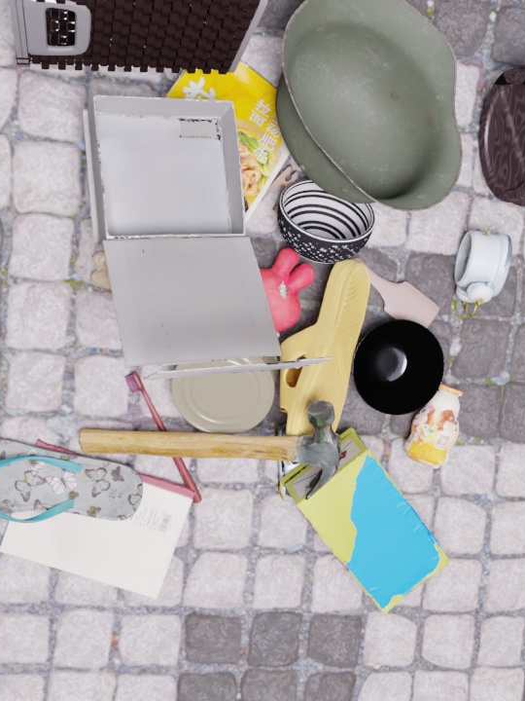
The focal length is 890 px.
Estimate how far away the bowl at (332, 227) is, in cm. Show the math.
Opposite edges: (278, 202), (368, 239)
True size parallel to the image plane ≈ 12.2 cm
Size in the image = √((368 − 278)² + (239 − 202)²) = 97 px
Distance = focal length × true size ÷ size in the image = 890 × 12.2 ÷ 97 = 111.9 cm
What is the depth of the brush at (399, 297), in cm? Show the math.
Opposite edges: (369, 283), (439, 309)
True size parallel to the image plane ≈ 9.8 cm
Size in the image = √((439 − 369)² + (309 − 283)²) = 75 px
Distance = focal length × true size ÷ size in the image = 890 × 9.8 ÷ 75 = 116.3 cm
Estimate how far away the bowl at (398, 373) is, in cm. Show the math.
Opposite edges: (398, 319), (398, 415)
True size parallel to the image plane ≈ 12.6 cm
Size in the image = 415 − 319 = 96 px
Distance = focal length × true size ÷ size in the image = 890 × 12.6 ÷ 96 = 116.8 cm
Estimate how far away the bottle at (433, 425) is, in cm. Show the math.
Opposite edges: (451, 387), (421, 463)
True size parallel to the image plane ≈ 11.0 cm
Size in the image = √((451 − 421)² + (463 − 387)²) = 82 px
Distance = focal length × true size ÷ size in the image = 890 × 11.0 ÷ 82 = 119.4 cm
